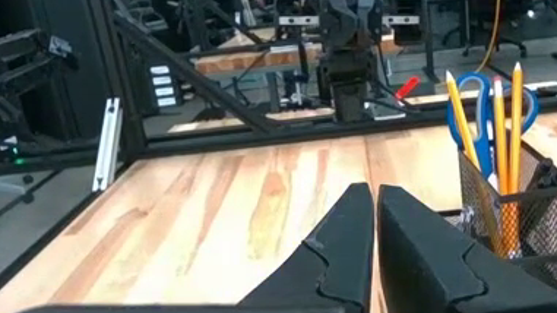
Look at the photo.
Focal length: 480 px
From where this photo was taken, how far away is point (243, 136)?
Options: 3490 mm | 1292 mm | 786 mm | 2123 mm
786 mm
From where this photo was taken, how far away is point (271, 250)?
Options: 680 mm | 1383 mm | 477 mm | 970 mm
477 mm
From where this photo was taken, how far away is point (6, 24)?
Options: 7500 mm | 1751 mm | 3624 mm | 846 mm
3624 mm
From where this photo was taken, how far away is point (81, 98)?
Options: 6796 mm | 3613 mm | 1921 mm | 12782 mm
3613 mm
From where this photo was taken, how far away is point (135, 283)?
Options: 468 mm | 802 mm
468 mm
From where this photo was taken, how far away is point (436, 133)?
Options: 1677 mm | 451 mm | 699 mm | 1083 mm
699 mm
